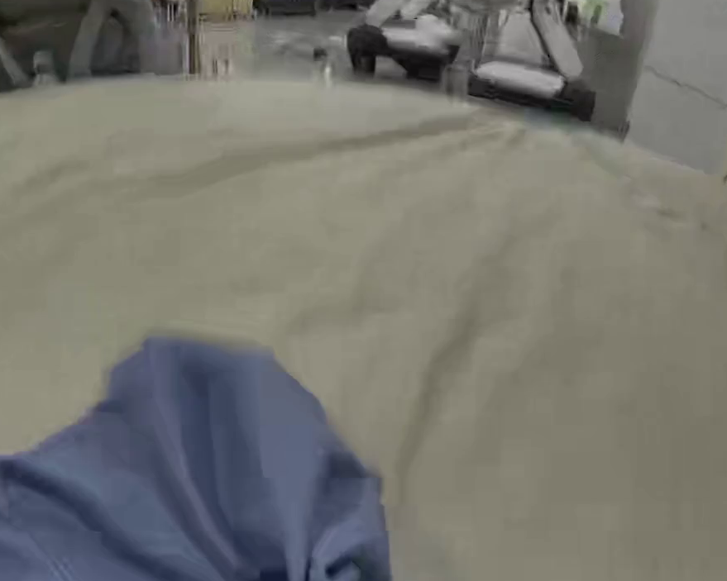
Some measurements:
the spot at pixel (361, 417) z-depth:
20.2 centimetres
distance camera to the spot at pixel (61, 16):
71.9 centimetres
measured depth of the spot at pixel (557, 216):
41.3 centimetres
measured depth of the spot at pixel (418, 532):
16.1 centimetres
